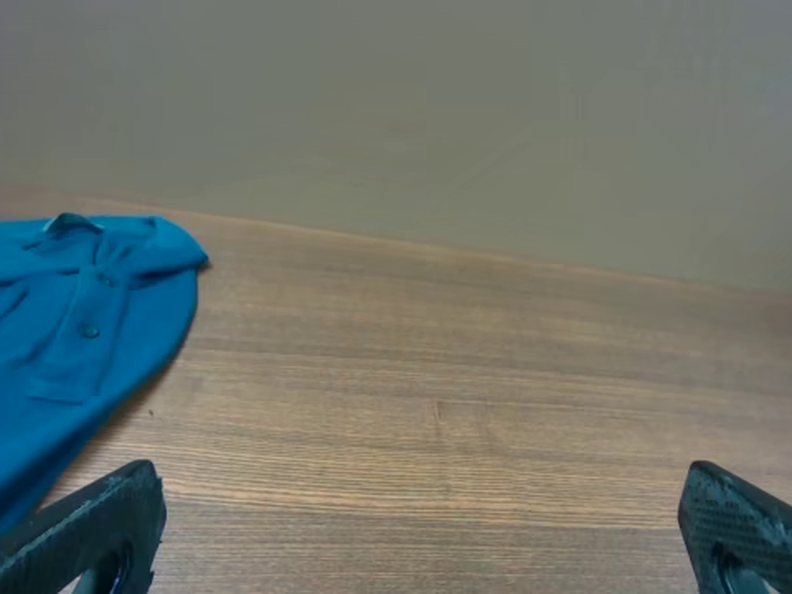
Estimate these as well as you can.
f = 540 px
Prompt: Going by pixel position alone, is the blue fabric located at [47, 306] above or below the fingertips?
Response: above

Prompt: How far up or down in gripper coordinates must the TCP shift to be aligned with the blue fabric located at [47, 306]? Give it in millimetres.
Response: 95 mm down

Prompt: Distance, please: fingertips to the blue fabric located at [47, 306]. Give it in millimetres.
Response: 380 mm

